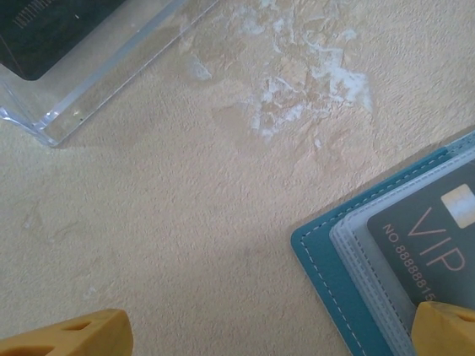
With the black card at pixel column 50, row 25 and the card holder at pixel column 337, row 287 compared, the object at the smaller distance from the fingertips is the card holder.
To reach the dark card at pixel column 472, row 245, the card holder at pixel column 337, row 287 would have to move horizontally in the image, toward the right.
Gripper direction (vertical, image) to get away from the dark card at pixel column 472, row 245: down.
